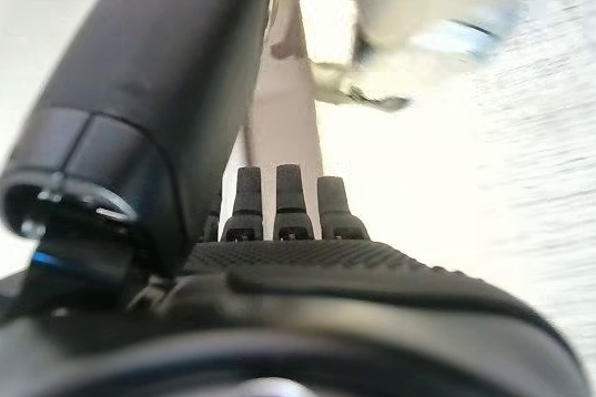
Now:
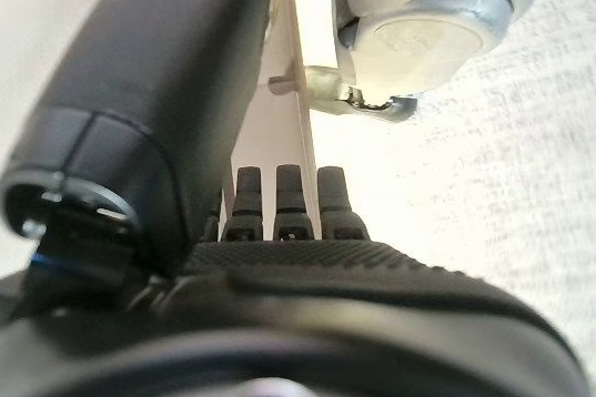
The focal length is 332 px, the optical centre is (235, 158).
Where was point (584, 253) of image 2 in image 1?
[556, 225]
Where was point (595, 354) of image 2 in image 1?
[565, 312]
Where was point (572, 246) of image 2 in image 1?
[545, 219]
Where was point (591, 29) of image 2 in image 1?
[566, 22]
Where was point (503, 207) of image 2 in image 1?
[485, 187]
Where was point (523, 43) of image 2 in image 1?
[505, 37]
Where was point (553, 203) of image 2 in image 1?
[529, 182]
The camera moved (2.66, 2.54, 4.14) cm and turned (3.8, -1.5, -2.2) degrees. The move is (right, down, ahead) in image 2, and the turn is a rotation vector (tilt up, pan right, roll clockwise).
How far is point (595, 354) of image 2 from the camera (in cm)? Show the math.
In image 1: (565, 312)
Lens distortion: too large to triangulate
Estimated depth ≈ 44.6 cm
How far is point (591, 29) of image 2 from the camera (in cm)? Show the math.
In image 1: (566, 22)
Lens distortion: small
Without the rotation = (566, 22) rotated by (-3.8, 1.5, 2.2) degrees = (580, 57)
Disparity in y = 57 − 29 = 28 px
Pixels from centre = 57 − 158 = -101 px
Depth = (focal length × move down − pixels from centre × move ahead) / disparity = (332 × 2.54 − (-101) × 4.14) / 28 = (843.28 − (-418.14)) / 28 = 1261.42 / 28 = 45.1 cm
